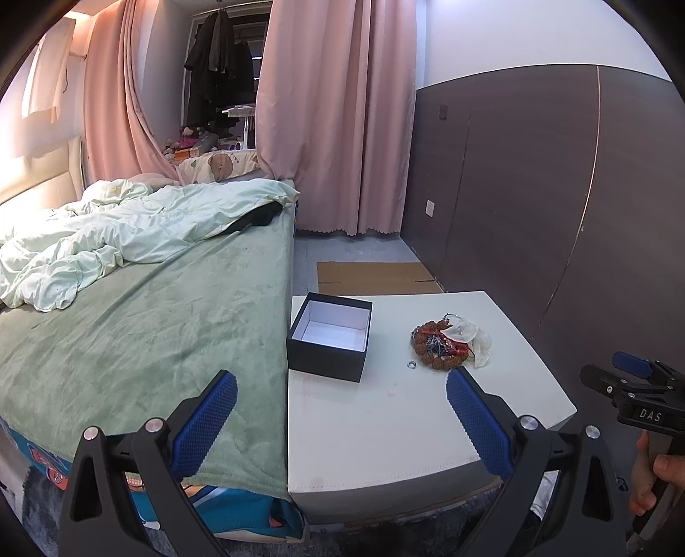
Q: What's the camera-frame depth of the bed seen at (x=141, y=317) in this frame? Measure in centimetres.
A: 41.9 centimetres.
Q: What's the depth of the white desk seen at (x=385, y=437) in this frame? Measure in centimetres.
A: 28.6 centimetres.
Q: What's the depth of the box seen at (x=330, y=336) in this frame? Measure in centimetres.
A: 43.4 centimetres.
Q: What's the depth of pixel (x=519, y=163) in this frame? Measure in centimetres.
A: 75.4 centimetres.
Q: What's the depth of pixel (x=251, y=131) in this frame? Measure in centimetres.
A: 156.8 centimetres.
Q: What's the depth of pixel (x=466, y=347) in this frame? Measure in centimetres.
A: 39.3 centimetres.
